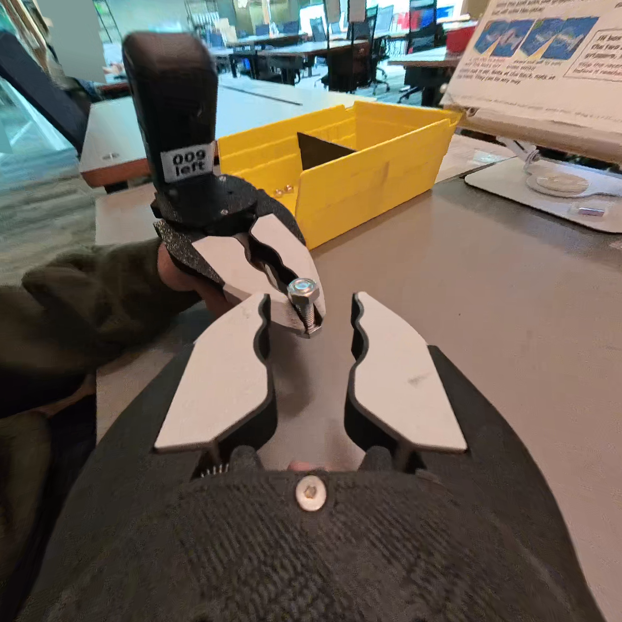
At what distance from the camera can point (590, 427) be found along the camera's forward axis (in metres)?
0.18

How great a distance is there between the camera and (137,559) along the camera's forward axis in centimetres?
4.2

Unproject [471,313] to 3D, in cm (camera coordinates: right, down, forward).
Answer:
(15.6, 0.2, 25.3)

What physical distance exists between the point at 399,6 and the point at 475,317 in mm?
6786

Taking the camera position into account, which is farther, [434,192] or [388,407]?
[434,192]

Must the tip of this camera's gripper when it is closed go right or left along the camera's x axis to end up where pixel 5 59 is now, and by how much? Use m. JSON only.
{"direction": "left", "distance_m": 0.846}

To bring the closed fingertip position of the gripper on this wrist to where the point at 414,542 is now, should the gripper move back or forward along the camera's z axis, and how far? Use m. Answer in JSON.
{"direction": "back", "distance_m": 0.101}

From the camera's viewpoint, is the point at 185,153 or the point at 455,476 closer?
the point at 455,476

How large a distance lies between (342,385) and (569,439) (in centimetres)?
15.3

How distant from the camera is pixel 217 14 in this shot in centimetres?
452.6

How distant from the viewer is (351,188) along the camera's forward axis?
31.7 cm

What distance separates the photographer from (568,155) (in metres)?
0.57

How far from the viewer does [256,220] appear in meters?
0.19

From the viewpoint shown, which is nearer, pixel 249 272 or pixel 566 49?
pixel 249 272

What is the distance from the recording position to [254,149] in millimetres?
413

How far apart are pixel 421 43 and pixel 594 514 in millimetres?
4905

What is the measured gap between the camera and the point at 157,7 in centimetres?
423.8

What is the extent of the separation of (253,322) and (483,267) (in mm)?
296

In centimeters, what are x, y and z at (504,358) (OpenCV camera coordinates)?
(16.1, 4.0, 21.7)

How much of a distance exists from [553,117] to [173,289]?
0.43 metres

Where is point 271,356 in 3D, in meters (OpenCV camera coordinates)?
(-0.036, 0.042, 0.238)

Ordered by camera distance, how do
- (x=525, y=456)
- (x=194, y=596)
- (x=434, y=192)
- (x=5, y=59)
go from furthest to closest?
(x=5, y=59) → (x=434, y=192) → (x=525, y=456) → (x=194, y=596)

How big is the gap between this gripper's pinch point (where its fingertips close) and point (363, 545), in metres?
0.11

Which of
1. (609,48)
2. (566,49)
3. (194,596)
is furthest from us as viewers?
(566,49)

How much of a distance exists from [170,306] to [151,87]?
16.1cm

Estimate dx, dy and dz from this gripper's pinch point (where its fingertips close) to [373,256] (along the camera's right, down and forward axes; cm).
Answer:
(7.8, -6.1, 18.3)

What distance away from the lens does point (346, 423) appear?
0.256 ft
